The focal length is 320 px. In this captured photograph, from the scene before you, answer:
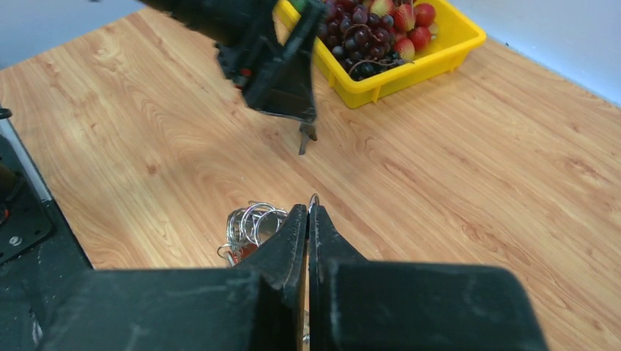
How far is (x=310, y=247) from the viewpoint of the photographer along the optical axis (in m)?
0.094

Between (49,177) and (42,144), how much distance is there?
6.3 cm

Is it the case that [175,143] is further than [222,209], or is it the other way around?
[175,143]

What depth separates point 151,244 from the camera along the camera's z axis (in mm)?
373

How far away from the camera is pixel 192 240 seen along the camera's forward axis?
376mm

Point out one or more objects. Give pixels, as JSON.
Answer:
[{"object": "keyring", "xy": [313, 197]}]

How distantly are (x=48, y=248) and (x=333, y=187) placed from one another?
350mm

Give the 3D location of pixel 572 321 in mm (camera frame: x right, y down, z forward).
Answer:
(282, 157, 331)

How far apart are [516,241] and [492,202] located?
53 mm

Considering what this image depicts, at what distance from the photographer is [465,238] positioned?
37.7 cm

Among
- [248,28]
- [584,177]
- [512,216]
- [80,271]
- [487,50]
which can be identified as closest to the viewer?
[248,28]

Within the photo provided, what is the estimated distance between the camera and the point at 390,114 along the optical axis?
47.4 cm

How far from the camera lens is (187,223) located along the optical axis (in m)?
0.386

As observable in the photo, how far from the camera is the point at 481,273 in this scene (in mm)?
33

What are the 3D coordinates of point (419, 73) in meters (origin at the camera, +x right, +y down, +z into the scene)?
(0.170, -0.153, 0.477)

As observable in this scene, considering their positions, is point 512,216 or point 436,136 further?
point 436,136

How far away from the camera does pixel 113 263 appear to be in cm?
36.1

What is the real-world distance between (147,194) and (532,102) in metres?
0.583
